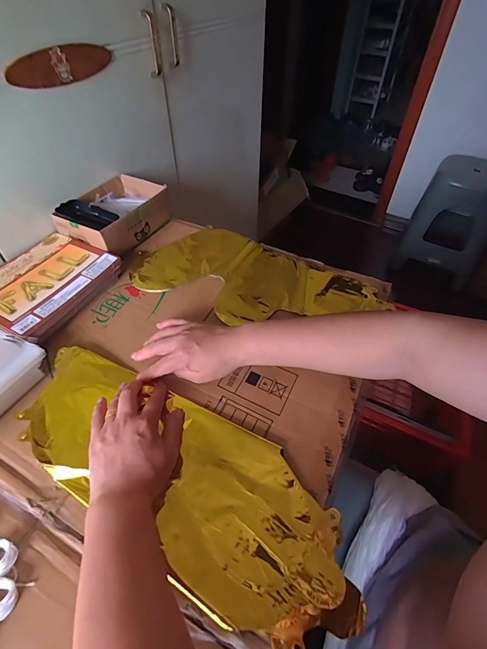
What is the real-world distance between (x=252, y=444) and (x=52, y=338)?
0.336m

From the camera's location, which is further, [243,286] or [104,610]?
[243,286]

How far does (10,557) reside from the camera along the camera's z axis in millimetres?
324

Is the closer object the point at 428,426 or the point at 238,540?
the point at 238,540

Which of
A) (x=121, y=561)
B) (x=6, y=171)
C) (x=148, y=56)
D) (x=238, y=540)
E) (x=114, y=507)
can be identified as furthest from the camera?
(x=6, y=171)

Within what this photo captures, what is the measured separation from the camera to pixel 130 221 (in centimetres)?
60.3

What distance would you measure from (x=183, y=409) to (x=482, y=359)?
329mm

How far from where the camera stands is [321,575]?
32.9 cm

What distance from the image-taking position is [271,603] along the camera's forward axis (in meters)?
0.312

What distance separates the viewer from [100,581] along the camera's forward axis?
0.841ft

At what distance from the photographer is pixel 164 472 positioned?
1.156 ft

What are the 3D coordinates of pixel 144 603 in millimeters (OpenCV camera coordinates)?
(-70, 197, 249)

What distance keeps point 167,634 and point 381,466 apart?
0.666 m

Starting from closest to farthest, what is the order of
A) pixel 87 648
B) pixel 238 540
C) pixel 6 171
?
pixel 87 648 < pixel 238 540 < pixel 6 171

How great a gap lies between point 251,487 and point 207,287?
320 millimetres

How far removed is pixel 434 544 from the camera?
44.6cm

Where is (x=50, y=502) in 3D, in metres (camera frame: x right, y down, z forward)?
(-0.204, 0.186, 0.362)

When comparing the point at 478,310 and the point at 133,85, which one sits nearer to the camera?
the point at 133,85

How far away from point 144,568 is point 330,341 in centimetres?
27.3

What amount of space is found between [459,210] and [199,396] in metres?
2.164

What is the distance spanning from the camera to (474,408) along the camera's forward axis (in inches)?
12.75

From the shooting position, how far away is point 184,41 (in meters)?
0.690

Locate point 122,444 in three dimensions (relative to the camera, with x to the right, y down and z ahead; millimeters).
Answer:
(-125, 122, 350)
